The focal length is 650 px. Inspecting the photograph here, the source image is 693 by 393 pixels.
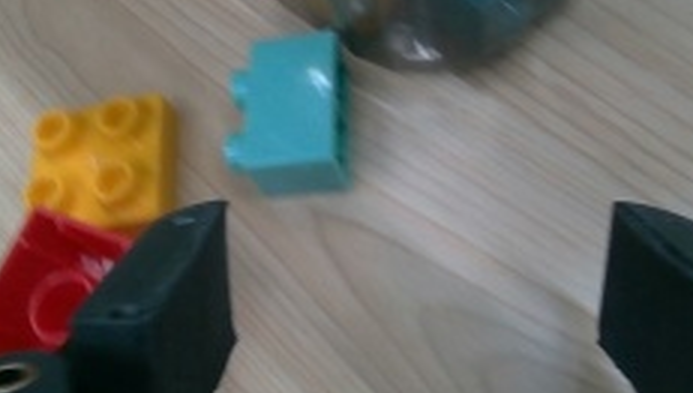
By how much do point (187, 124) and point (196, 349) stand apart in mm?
86

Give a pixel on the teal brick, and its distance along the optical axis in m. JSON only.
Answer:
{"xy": [292, 115], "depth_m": 0.133}

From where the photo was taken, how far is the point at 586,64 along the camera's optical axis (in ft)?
0.46

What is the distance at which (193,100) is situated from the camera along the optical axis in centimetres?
16.0

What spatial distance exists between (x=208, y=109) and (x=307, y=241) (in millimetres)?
44

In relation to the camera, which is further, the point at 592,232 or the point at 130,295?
the point at 592,232

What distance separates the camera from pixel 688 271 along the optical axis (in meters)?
0.07

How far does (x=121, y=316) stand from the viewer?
0.07 metres

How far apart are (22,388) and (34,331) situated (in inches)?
2.57

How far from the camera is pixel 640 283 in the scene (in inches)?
3.27

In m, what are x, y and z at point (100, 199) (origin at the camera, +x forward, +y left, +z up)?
(0.137, 0.051, -0.001)

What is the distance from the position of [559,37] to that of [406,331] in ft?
0.24

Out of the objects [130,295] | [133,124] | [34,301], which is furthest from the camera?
[133,124]

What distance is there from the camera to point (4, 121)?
17.0cm

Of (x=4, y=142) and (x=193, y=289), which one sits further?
(x=4, y=142)

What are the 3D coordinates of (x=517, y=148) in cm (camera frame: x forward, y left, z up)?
(13.6, -3.6, 1.0)

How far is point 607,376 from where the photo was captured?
0.12 m

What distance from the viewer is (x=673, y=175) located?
12.7 centimetres
